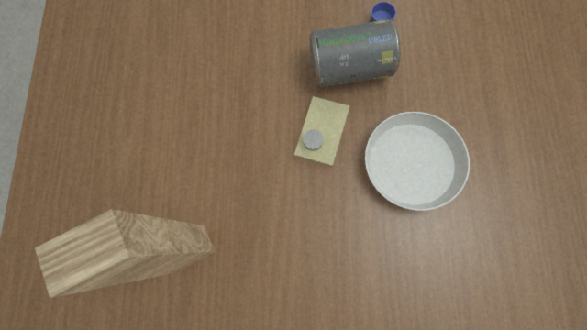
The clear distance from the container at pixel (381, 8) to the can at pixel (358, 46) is 0.020 meters.
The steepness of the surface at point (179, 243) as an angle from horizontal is 90 degrees.
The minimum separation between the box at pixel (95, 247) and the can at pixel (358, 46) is 0.243 meters.
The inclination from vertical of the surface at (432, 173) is 90 degrees.
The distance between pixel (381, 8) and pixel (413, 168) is 0.249 meters.
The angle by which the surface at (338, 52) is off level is 24 degrees.
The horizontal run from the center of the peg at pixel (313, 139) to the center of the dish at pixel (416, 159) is 0.136 meters.
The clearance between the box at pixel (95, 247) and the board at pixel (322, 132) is 0.154 meters.
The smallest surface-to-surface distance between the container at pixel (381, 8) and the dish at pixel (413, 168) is 0.143 meters.
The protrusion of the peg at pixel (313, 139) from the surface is 0.012 meters.
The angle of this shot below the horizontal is 76 degrees.
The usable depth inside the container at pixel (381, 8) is 0.017 meters.
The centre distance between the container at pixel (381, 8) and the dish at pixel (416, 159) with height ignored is 0.226 meters.
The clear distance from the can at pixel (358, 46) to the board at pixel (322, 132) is 0.014 meters.
